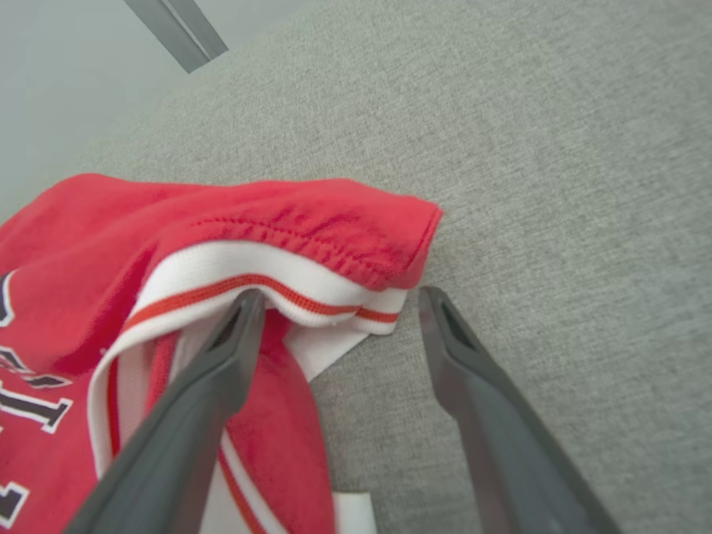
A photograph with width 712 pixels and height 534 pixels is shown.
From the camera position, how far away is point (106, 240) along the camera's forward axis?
11.9 centimetres

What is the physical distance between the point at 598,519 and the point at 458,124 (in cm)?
13.6

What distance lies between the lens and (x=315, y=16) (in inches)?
9.51

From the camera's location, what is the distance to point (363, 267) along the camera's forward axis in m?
0.100

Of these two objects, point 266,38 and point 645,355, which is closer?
point 645,355

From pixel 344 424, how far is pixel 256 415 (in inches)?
1.18

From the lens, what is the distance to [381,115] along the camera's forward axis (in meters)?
0.174

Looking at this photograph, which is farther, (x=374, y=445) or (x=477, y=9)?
(x=477, y=9)

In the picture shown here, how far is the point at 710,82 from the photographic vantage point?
0.130 metres

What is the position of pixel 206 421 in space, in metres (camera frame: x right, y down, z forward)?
(-0.028, 0.029, 0.069)

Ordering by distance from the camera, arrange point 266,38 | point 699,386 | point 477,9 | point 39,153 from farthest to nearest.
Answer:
point 39,153 → point 266,38 → point 477,9 → point 699,386

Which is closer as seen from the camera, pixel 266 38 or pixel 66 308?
pixel 66 308

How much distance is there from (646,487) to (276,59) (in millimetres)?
260

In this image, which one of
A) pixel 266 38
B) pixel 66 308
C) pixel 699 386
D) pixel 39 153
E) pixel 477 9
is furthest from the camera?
pixel 39 153

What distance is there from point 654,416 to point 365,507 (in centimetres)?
7.8

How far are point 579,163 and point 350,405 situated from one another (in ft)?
0.358

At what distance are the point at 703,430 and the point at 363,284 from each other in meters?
0.088

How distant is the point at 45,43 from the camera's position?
0.498m

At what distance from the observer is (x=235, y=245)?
9.7 cm

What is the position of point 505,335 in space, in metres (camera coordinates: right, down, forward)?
(0.044, 0.020, 0.117)

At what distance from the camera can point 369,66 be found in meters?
0.194

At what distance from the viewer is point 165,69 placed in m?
0.567

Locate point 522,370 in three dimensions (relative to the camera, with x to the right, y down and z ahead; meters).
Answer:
(0.046, 0.029, 0.112)
